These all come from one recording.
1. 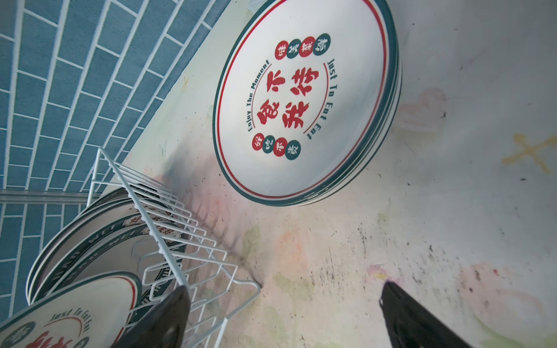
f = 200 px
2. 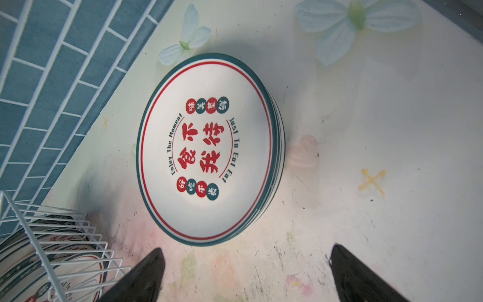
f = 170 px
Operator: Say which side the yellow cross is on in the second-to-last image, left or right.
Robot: right
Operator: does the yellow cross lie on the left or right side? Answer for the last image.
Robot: right
